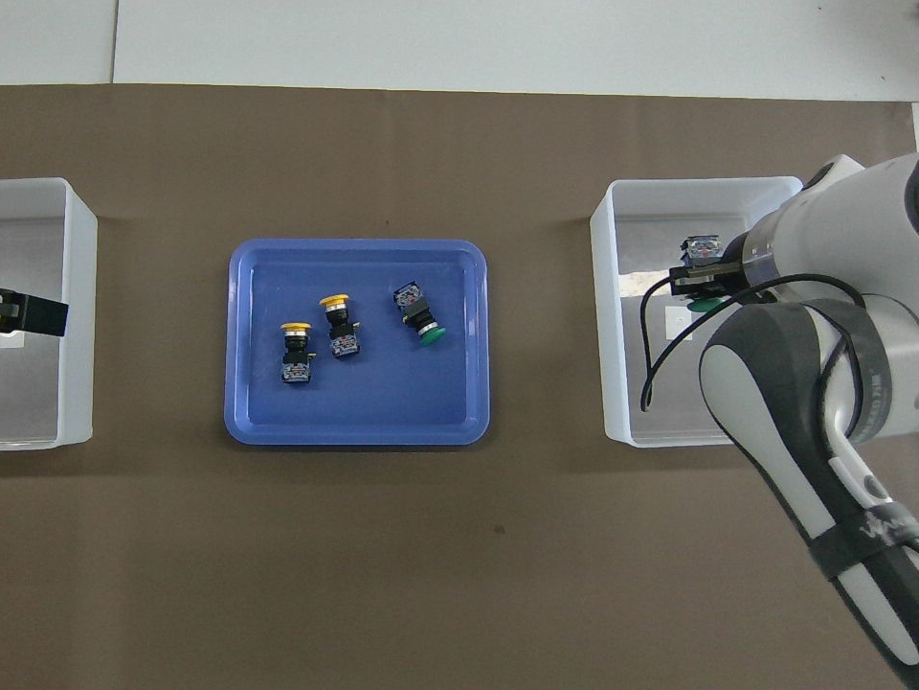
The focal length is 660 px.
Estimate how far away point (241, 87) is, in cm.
92.5
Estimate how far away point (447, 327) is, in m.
0.877
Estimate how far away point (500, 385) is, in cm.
87.0
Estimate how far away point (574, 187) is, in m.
0.919
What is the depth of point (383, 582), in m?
0.844
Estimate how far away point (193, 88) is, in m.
0.925
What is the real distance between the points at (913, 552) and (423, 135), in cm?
73.7
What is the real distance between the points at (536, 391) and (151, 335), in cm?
52.1
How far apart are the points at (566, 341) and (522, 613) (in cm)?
35.8
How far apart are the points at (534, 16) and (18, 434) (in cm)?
92.1
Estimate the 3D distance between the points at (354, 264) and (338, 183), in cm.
11.9
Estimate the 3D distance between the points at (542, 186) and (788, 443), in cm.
58.1
